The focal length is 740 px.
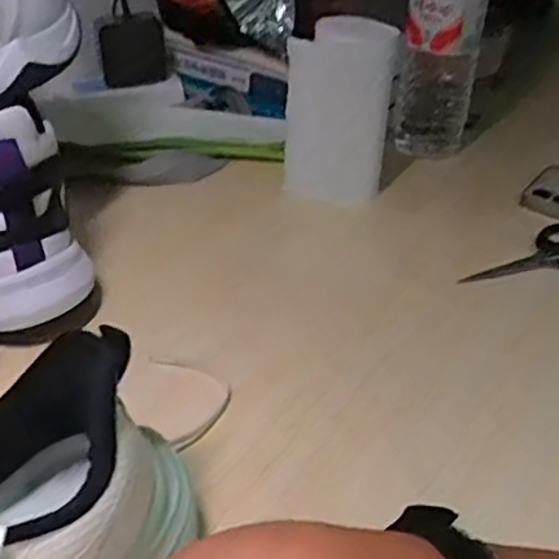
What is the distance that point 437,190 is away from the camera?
662mm

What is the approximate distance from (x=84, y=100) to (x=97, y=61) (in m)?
0.041

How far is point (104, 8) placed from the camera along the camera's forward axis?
2.357 ft

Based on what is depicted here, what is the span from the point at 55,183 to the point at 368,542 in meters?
0.306

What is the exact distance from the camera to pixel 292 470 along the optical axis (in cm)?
41.7

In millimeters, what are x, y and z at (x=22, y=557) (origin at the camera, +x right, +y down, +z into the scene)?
(-87, 94, 256)

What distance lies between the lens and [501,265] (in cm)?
57.1

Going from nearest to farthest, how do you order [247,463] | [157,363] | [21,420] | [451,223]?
[21,420] < [247,463] < [157,363] < [451,223]

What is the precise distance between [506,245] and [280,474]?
0.985ft

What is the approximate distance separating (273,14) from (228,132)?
0.125m

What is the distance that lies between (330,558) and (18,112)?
307mm

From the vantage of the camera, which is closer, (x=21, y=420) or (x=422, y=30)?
(x=21, y=420)

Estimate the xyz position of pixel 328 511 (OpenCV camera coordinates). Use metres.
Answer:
(0.027, 0.125, 0.404)

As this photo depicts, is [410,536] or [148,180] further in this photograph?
[148,180]

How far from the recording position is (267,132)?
73.9 centimetres

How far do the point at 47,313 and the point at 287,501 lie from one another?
0.187 meters

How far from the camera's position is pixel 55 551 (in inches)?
10.44

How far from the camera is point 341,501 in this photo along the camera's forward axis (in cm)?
40.6

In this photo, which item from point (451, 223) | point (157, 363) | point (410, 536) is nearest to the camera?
point (410, 536)

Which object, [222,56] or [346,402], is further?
[222,56]

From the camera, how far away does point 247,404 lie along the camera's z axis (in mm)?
443

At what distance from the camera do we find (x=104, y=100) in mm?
753

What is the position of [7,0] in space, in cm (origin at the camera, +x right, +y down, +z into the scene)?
(-15.9, -16.3, 43.3)
